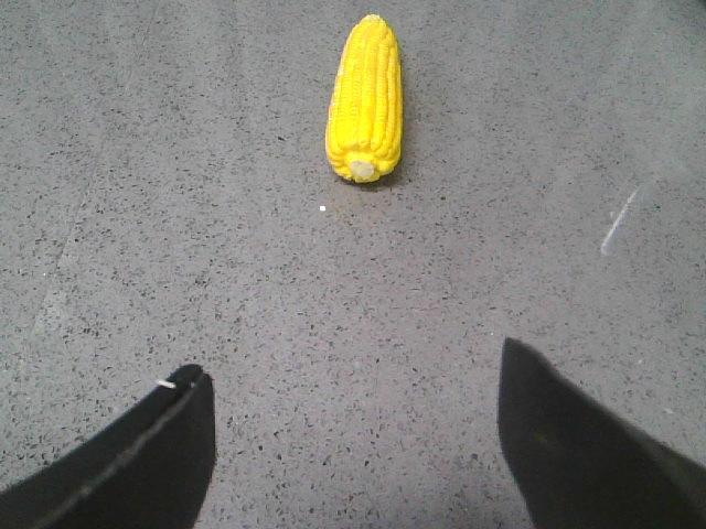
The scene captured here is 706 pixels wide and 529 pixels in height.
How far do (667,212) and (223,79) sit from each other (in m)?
0.343

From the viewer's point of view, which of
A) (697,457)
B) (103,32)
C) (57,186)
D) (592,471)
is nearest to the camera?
(592,471)

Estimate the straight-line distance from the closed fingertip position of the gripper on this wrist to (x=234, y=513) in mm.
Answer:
167

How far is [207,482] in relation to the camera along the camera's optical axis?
111 mm

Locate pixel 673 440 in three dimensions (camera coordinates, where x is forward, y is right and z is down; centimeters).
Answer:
(27.6, 16.3, 9.5)

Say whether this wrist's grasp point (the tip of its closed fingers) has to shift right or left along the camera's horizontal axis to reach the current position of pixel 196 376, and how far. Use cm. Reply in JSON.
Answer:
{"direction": "left", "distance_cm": 3.2}

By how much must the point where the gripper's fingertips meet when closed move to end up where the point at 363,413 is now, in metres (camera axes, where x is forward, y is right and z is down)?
(0.162, 0.004, 0.051)

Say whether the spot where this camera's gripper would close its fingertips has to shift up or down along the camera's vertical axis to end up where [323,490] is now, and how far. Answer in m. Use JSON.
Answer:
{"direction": "down", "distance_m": 0.080}

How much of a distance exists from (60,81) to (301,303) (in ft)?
0.915

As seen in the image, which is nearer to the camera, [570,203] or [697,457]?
[697,457]

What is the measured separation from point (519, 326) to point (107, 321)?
232mm

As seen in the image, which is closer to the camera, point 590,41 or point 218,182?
point 218,182

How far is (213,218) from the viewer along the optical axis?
0.352m

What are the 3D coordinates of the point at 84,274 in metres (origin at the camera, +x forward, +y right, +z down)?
(0.321, -0.155, 0.014)

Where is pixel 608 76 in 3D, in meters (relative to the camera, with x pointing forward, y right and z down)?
(0.464, 0.219, -0.148)

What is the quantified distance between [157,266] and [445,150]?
0.217 metres

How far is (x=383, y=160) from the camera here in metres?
0.349

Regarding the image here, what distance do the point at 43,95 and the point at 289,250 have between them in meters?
0.239

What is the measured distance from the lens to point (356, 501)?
25.3cm

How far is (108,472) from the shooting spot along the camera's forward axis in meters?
0.074

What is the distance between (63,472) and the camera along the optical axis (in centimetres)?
7.5

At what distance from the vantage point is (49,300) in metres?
0.310

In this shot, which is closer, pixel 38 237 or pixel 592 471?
pixel 592 471

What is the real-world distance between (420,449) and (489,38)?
37.9 centimetres

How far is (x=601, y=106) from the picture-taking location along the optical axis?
0.439 meters

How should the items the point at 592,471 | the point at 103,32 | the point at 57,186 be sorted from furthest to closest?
the point at 103,32
the point at 57,186
the point at 592,471

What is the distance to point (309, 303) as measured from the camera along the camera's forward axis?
1.039 ft
